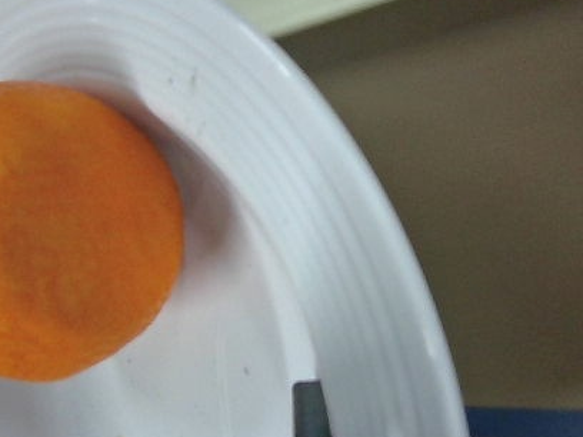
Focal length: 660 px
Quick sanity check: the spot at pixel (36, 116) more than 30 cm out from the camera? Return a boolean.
false
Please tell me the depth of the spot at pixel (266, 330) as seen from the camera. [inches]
6.5 in
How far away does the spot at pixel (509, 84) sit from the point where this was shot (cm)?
17.2 cm
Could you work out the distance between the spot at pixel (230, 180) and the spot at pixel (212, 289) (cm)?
5.4 cm
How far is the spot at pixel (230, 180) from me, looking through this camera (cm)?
13.0 cm
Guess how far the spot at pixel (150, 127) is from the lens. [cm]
15.2 cm
